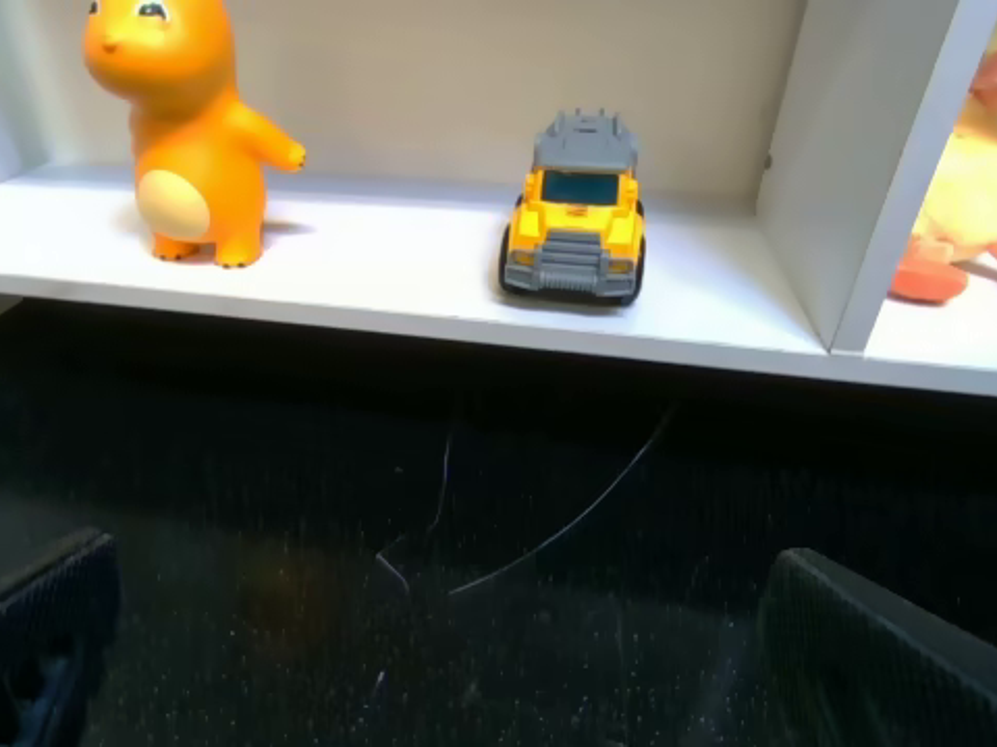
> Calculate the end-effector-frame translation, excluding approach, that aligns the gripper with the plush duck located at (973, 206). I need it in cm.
23.7 cm right / 0.9 cm up
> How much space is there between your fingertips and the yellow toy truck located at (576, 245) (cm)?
21.5 cm
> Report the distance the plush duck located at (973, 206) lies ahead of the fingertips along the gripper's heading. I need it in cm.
24.5 cm
